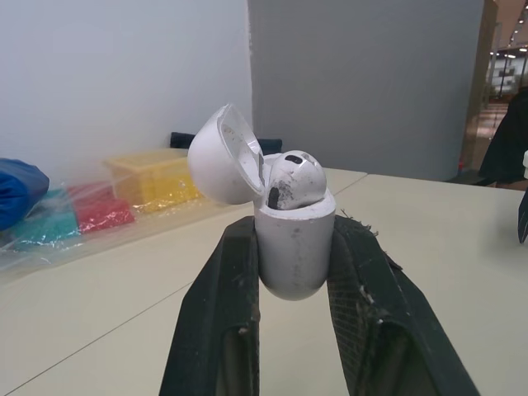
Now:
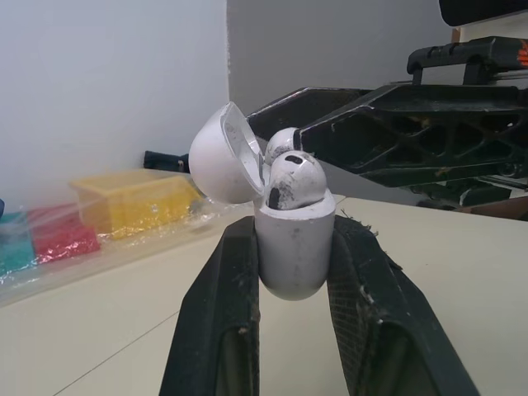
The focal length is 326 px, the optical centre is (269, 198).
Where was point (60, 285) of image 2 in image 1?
[102, 249]
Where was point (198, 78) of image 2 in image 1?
[220, 60]
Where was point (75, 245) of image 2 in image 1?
[113, 215]
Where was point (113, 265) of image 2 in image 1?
[147, 233]
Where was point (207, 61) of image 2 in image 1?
[229, 42]
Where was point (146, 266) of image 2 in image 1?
[177, 234]
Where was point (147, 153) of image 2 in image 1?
[173, 134]
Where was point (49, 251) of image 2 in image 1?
[91, 219]
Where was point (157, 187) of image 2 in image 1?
[184, 164]
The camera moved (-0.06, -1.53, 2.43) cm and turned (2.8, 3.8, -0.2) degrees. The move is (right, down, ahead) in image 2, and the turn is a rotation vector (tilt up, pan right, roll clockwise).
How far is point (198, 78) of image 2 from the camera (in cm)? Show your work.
Match in image 1: (220, 60)
Lens distortion: small
With the camera's turn undone = (220, 60) rotated by (-2.8, -3.8, 0.2) degrees = (199, 77)
Parallax in x = 199 - 198 = 1 px, too small to triangulate
Estimated depth: about 83.6 cm
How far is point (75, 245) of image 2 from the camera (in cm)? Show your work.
Match in image 1: (113, 215)
Lens distortion: small
With the camera's turn undone = (113, 215) rotated by (-2.8, -3.8, 0.2) degrees = (85, 231)
Parallax in y = 231 - 245 = -14 px
Pixels from centre = 231 - 198 = 33 px
Depth = (focal length * move down - pixels from centre * move ahead) / parallax = (326 * (-1.53) - 33 * 2.43) / (-14) = (-498.78 - 80.19) / (-14) = -578.97 / (-14) = 41.4 cm
